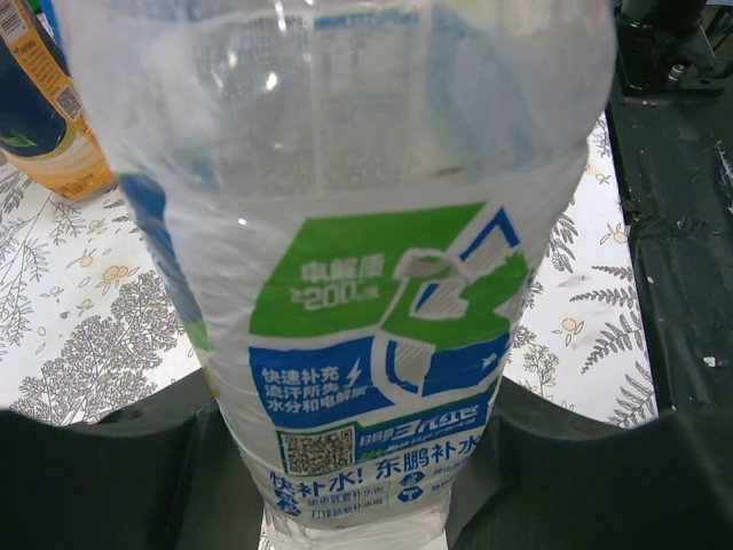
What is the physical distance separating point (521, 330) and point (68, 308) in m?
0.278

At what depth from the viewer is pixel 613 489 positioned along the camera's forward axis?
0.045 m

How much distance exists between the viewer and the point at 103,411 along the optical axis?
24.3 cm

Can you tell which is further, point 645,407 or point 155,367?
point 155,367

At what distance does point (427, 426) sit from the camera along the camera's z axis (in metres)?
0.070

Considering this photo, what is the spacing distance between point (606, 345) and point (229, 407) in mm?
228

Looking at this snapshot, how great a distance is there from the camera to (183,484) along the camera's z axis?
0.224 ft

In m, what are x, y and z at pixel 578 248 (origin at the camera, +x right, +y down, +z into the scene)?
(0.135, -0.019, 0.272)

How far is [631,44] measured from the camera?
1.228 ft

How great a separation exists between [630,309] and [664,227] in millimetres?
71

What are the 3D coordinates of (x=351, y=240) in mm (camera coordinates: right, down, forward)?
(-1, -4, 43)

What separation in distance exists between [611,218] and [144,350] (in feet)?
0.974

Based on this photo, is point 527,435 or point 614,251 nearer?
point 527,435

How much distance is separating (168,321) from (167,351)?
20 millimetres

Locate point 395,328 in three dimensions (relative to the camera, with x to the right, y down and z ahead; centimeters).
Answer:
(0.5, 0.6, 5.3)

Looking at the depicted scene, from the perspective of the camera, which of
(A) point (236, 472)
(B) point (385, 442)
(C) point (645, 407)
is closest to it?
(B) point (385, 442)

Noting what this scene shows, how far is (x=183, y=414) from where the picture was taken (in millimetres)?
76

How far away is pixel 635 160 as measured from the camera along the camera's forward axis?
1.021 ft

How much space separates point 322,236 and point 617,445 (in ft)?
0.115

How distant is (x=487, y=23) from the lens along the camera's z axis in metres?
0.041

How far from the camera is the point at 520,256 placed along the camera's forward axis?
5.2 cm

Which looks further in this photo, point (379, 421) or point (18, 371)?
point (18, 371)

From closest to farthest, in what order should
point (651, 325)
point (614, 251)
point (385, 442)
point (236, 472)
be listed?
point (385, 442) < point (236, 472) < point (651, 325) < point (614, 251)
